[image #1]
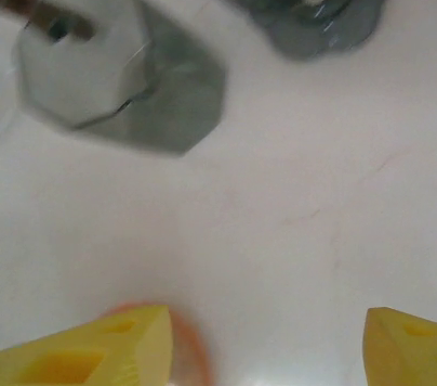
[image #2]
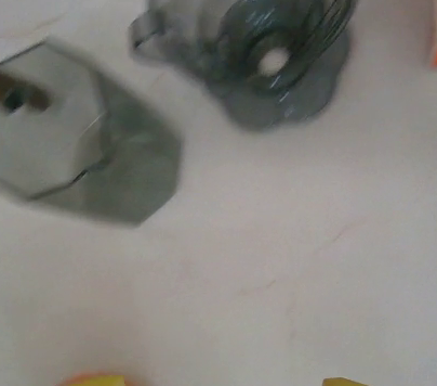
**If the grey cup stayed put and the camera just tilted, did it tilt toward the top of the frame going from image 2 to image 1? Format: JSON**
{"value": "no"}

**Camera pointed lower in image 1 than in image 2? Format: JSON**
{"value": "yes"}

